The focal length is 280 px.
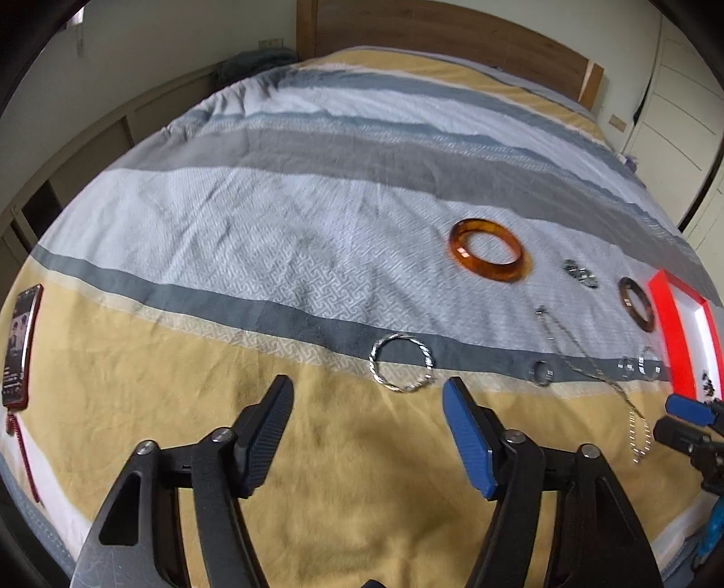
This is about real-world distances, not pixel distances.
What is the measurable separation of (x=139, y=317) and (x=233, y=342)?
90 millimetres

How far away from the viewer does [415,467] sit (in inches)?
5.36

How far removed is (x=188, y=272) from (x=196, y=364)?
0.083 meters

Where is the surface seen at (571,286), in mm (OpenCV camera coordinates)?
(203, -21, 224)

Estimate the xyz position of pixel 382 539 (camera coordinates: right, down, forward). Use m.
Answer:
(0.008, 0.126, 0.113)

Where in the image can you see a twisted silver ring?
(401,364)

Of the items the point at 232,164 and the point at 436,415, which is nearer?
the point at 436,415

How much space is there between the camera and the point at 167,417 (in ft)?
0.423

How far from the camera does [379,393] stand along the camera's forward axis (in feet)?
0.523

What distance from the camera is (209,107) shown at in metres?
0.446

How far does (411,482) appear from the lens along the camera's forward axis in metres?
0.131

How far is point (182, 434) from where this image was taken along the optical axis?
0.412 ft

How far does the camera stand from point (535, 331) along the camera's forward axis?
19.5cm

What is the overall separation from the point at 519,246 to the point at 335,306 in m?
0.182

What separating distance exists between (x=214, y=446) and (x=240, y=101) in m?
0.769

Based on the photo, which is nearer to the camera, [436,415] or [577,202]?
[436,415]

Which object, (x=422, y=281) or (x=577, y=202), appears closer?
(x=422, y=281)

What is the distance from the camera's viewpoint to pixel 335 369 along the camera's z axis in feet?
0.539
